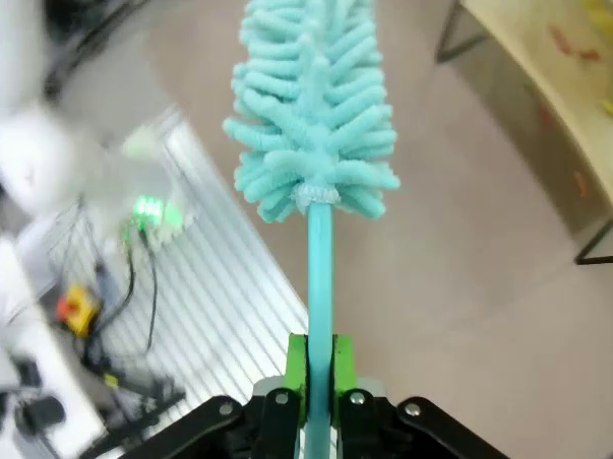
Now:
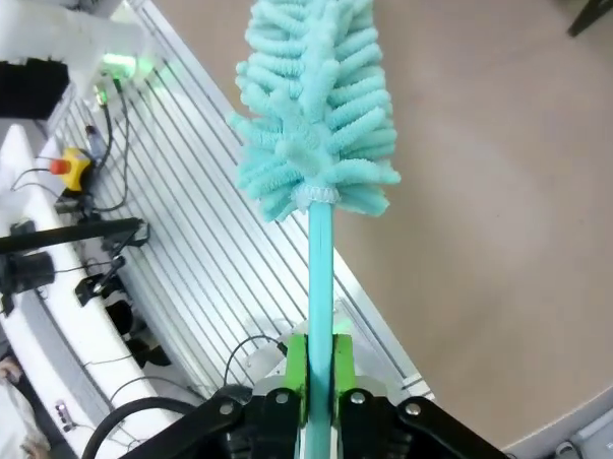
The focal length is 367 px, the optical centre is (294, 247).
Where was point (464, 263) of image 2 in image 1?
[486, 435]
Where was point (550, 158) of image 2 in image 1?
[551, 359]
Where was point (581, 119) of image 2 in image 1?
[575, 328]
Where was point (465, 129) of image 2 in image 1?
[498, 345]
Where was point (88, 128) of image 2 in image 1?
[97, 267]
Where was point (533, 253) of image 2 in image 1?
[532, 422]
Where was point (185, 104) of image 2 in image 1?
[219, 270]
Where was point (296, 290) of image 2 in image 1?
hidden
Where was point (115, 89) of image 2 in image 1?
[139, 238]
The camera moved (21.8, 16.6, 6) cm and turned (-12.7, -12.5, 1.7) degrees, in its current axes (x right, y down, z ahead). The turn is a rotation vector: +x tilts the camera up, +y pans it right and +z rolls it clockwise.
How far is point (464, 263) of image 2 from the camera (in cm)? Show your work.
Same point in image 1: (486, 435)
Lens distortion: too large to triangulate
Depth ~ 38.1 cm
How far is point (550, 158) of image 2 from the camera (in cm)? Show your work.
Same point in image 1: (551, 359)
Lens distortion: too large to triangulate
Depth ~ 32.4 cm
